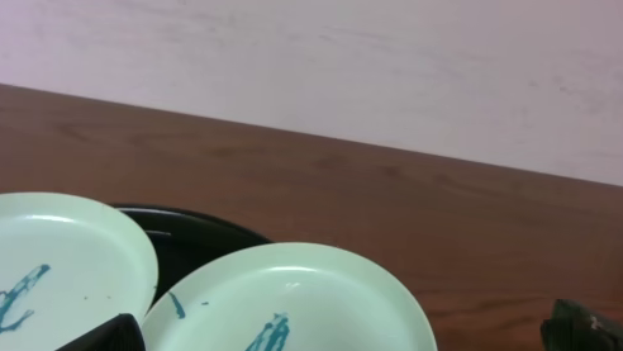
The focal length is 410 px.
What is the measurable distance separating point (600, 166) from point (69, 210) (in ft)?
2.386

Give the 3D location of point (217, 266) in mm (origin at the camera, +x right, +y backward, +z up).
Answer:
(-68, -299, -66)

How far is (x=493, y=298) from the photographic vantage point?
1.200 feet

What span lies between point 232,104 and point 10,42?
30.2cm

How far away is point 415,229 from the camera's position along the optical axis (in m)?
0.447

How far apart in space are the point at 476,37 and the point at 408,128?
15.6 centimetres

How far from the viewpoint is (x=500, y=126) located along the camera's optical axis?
612mm

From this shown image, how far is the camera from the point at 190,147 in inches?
21.00

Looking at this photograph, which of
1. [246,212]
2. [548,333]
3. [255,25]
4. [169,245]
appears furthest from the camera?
[255,25]

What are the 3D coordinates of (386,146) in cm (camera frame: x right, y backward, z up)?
(11.8, -63.7, 4.5)

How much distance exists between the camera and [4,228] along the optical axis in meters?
0.317

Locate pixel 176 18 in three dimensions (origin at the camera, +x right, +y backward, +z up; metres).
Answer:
(-0.174, -0.550, 0.204)

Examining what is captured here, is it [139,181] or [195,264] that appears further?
[139,181]

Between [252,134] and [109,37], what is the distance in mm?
226

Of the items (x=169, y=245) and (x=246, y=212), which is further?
(x=246, y=212)

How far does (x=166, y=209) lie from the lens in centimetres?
36.6

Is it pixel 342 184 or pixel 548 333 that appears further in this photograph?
pixel 342 184

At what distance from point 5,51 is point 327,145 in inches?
18.03

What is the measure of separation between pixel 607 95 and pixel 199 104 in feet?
1.960

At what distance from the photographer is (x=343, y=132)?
62.7 cm

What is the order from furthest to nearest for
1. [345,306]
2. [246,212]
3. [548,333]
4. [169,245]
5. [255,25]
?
1. [255,25]
2. [246,212]
3. [169,245]
4. [345,306]
5. [548,333]

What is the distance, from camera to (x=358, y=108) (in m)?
0.608

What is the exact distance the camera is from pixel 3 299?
0.273 metres
